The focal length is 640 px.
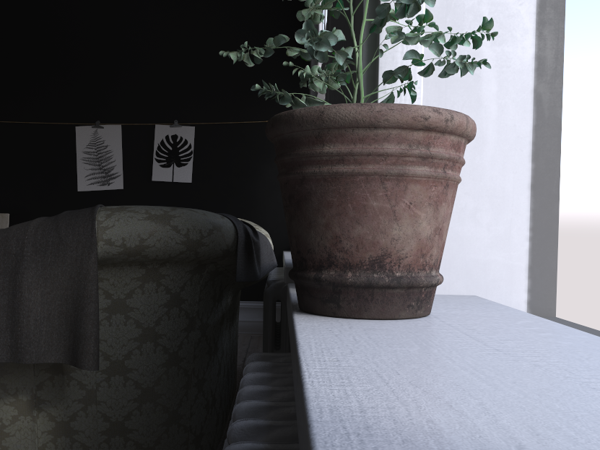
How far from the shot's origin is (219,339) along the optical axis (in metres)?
3.01

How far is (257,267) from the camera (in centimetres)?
273

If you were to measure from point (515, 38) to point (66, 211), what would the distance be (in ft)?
5.20

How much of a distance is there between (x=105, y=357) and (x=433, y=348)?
186 cm

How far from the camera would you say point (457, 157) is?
107 centimetres

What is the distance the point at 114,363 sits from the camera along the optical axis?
2.40m

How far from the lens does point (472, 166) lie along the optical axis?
1539mm

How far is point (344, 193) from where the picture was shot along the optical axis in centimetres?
103

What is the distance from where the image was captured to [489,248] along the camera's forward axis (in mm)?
1539

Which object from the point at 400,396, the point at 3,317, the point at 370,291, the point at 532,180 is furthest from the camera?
the point at 3,317

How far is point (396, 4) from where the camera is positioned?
1.07 m

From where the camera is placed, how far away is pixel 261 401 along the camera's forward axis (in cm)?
88

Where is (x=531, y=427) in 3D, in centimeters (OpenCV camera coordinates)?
(17, 15, 48)

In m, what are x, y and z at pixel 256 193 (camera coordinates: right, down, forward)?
(-0.44, -0.32, 6.50)

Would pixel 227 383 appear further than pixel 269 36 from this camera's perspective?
No

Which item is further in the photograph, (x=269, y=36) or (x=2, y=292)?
(x=269, y=36)

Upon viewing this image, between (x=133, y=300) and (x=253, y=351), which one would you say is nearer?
(x=133, y=300)

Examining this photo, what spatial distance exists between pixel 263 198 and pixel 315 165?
547cm

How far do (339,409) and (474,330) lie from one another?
1.68 ft

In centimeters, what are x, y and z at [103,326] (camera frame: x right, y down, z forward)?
(-74, 39, 239)

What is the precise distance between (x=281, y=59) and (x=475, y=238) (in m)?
5.29

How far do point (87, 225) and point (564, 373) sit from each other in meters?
1.82

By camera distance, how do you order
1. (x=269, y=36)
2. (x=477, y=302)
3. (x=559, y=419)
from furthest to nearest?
(x=269, y=36), (x=477, y=302), (x=559, y=419)
